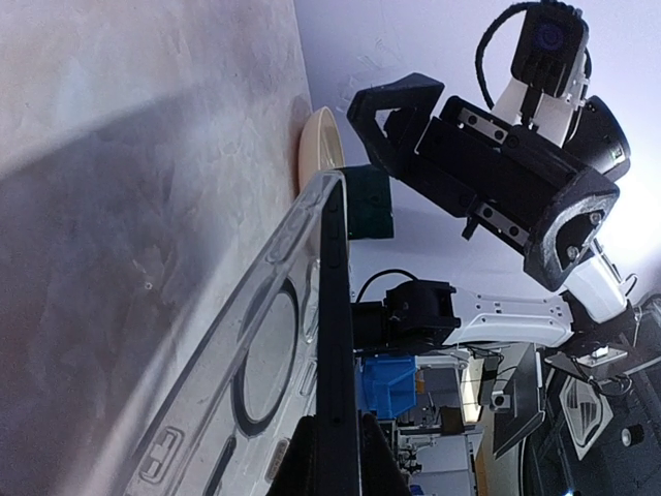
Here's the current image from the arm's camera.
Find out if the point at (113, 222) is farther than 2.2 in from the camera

Yes

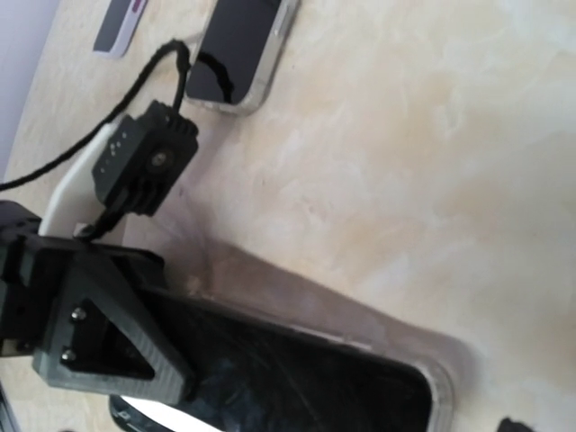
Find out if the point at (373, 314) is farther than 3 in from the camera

Yes

